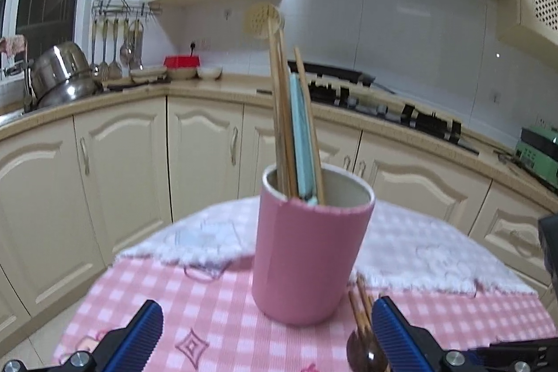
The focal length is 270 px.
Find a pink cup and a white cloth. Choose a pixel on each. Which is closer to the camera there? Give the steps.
Pink cup: at (306, 246), depth ≈ 16.9 cm
White cloth: at (409, 250), depth ≈ 31.0 cm
Comparison: 16.9 < 31.0
Answer: pink cup
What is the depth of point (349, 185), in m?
0.210
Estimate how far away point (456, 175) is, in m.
0.604
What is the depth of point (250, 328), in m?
0.207
